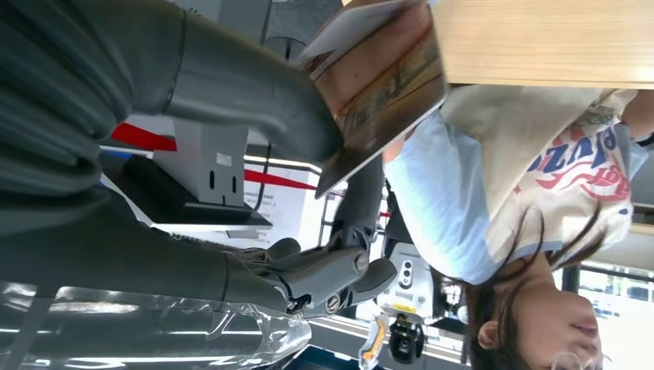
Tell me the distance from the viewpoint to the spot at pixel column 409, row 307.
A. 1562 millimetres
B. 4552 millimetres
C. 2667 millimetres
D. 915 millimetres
A.
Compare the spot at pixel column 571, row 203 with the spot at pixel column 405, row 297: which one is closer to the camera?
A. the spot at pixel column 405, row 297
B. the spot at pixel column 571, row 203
B.
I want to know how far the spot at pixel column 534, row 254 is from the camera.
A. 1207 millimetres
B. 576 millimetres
B.
